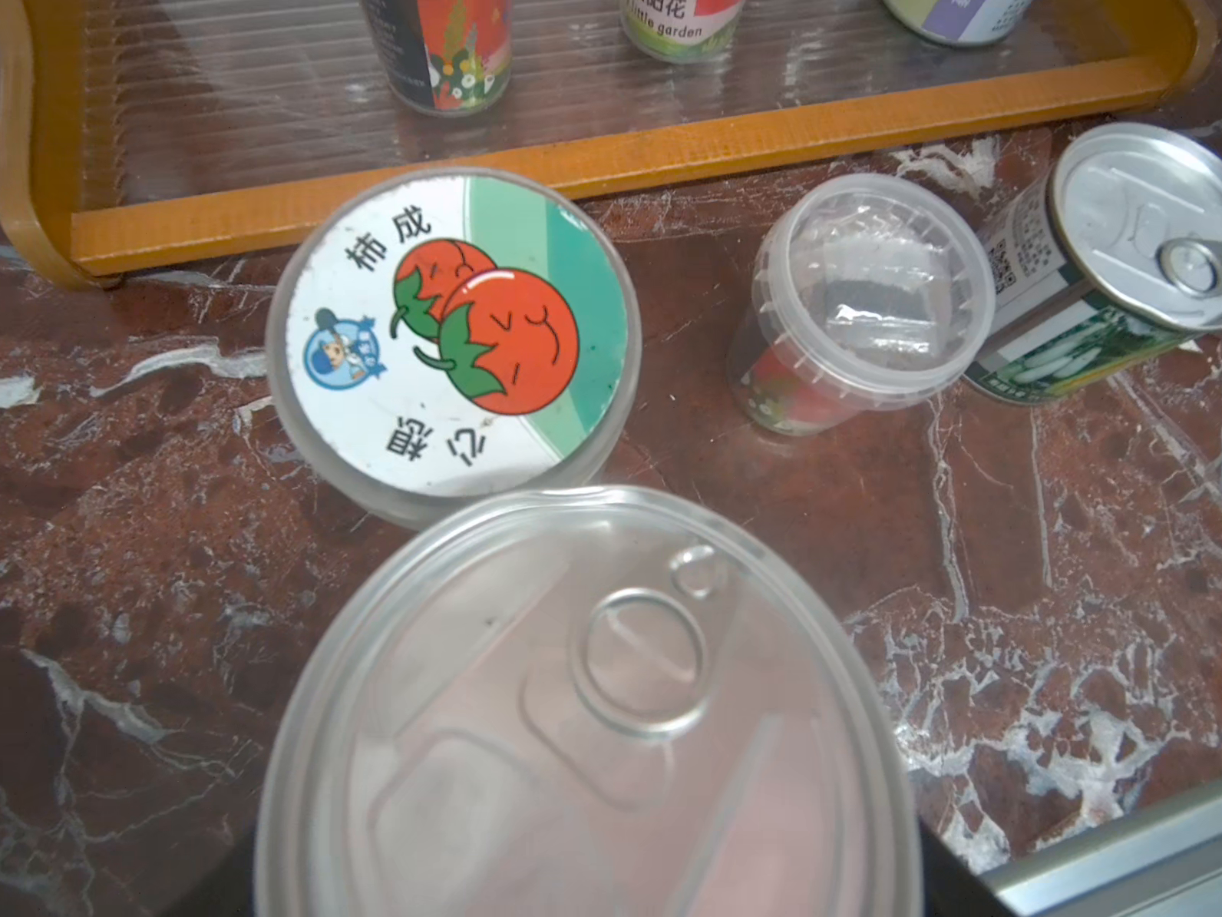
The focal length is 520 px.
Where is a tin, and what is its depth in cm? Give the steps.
Position in the image: (1134, 253)
Endpoints: (1059, 159), (1143, 359)
Apparent span = sqrt((1143 - 1059)^2 + (359 - 159)^2) = 217 px
Real span ≈ 6.9 cm
Depth = focal length * real span / apparent span = 520 * 6.9 / 217 = 16.5 cm
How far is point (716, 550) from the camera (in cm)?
8.1
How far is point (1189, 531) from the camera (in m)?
0.208
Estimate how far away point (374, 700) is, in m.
0.066
